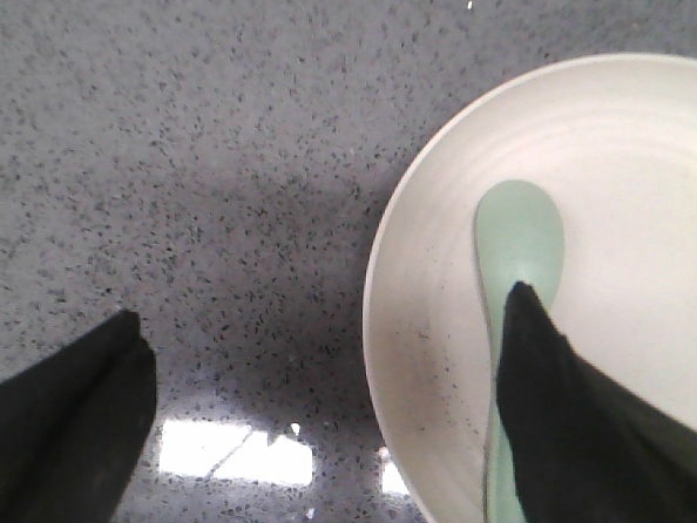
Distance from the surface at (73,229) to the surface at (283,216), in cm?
9.3 cm
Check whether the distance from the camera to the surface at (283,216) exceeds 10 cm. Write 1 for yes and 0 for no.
1
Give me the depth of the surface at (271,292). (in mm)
250 mm
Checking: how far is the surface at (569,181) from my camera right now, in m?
0.254 m
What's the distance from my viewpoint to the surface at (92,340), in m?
0.089 m
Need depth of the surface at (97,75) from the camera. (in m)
0.266 m
